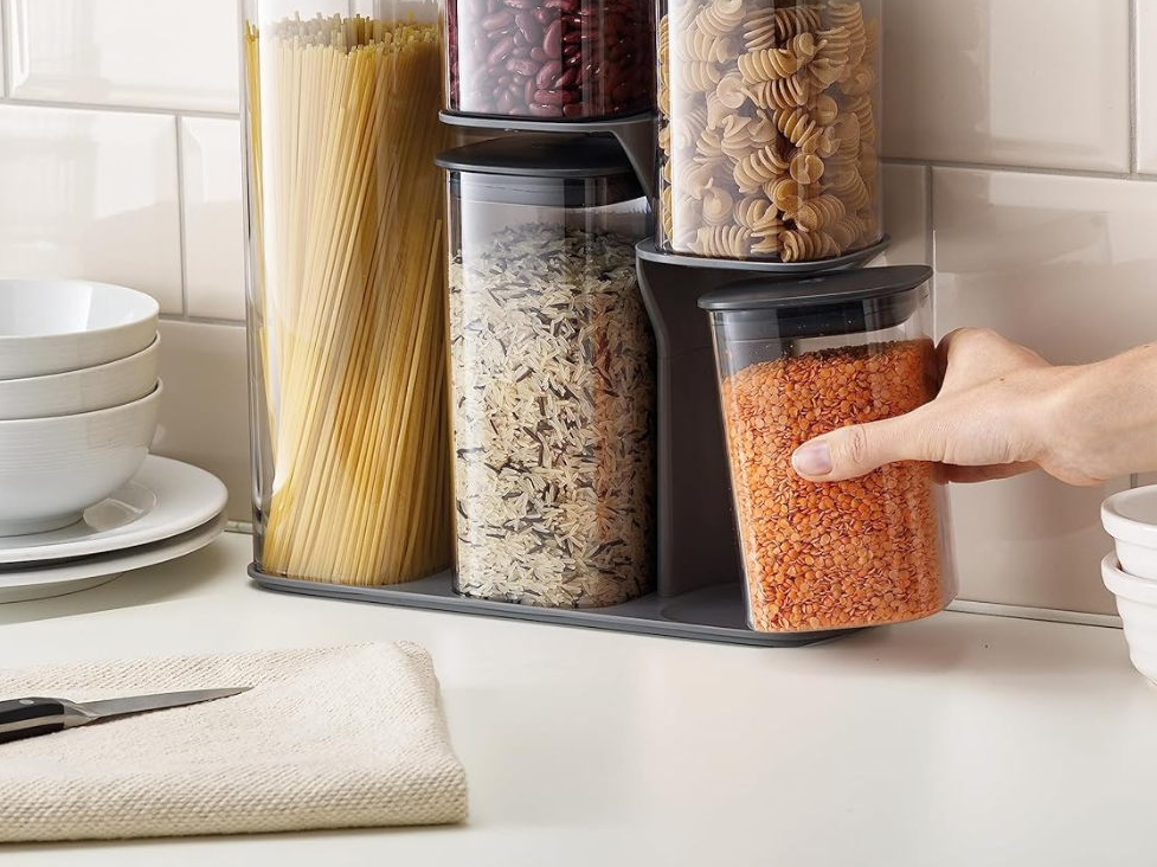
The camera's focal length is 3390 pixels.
From end to end, how long is the jar of red lentils at [809, 398], in m? Approximately 0.16 m.
What distance separates the jar of red lentils at [809, 398] from the camera, in m? Approximately 1.50 m.
Quick one: is the jar of red lentils at [809, 398] under 0.07 m wide? No.
Estimate the actual length of the grey plastic base tray at [629, 617]. Answer in m. Approximately 0.28 m.
